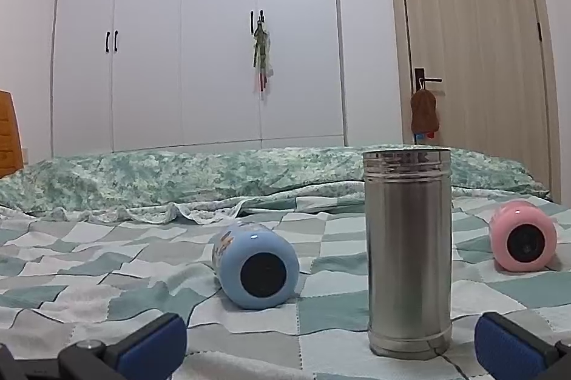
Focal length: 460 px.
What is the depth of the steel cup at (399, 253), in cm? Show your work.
Actual size ≈ 5.9 cm
Opposite edges: (367, 254), (451, 252)
Apparent size = √((451 − 367)² + (254 − 252)²) = 84 px
Distance = focal length × actual size ÷ apparent size = 460 × 5.9 ÷ 84 = 32.3 cm
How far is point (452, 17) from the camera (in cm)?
229.4
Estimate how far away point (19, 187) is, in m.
1.22
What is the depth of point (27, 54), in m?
2.01
